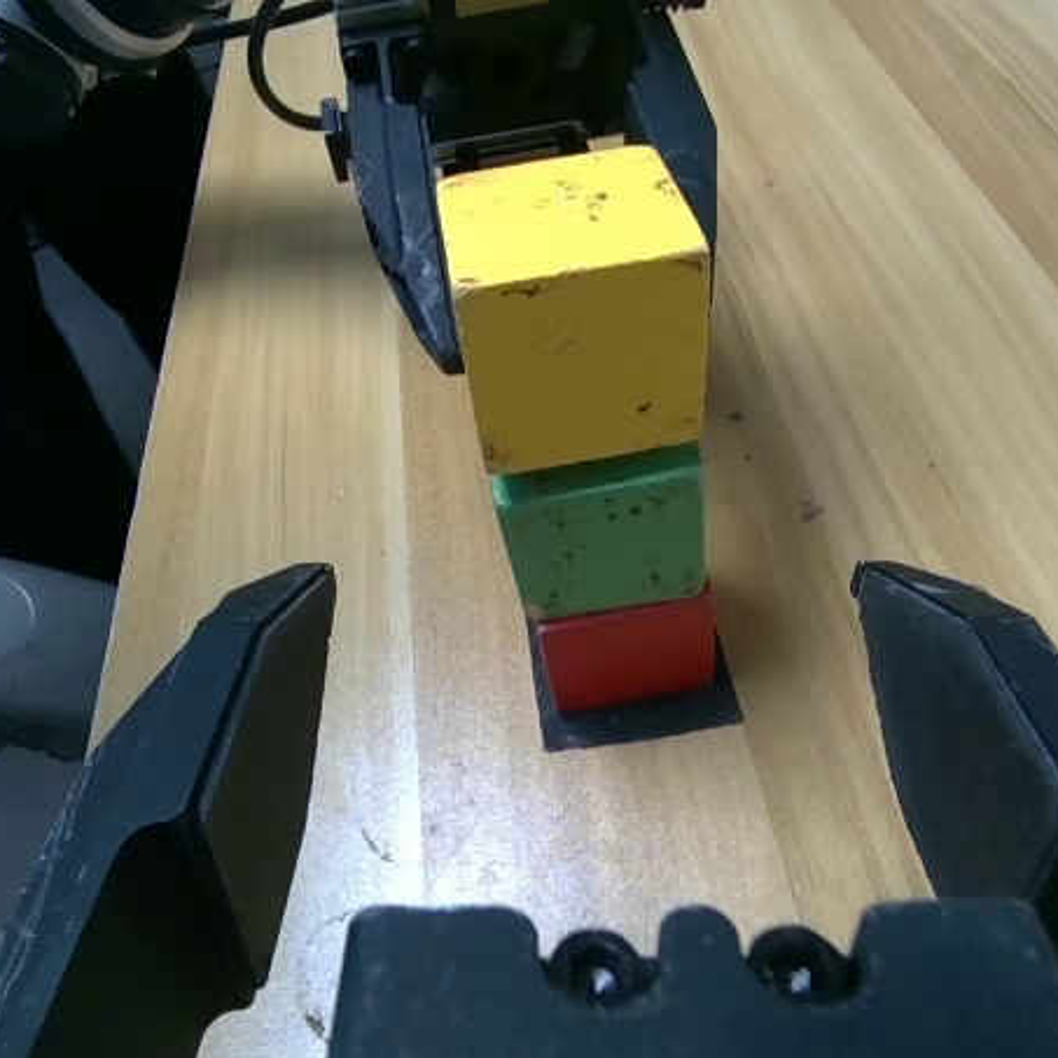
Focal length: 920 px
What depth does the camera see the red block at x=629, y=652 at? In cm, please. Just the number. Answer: 21.2
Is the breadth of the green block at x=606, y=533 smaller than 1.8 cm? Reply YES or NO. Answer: NO
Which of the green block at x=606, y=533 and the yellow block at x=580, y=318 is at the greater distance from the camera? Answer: green block
